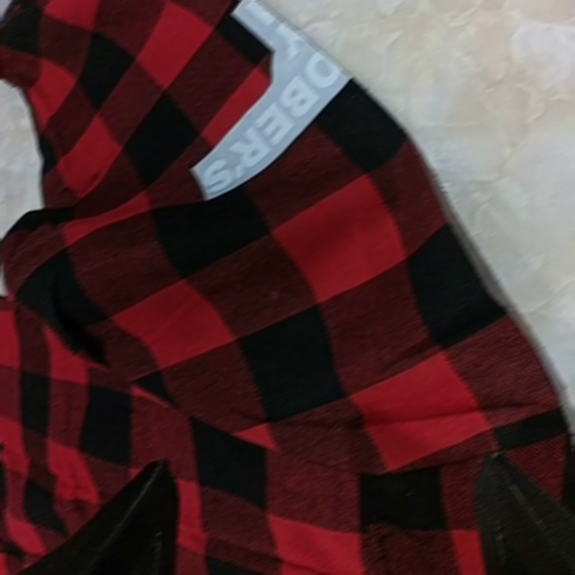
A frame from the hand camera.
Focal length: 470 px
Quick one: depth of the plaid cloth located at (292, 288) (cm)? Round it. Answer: 17
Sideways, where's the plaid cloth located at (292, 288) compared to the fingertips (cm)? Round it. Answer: left: 1
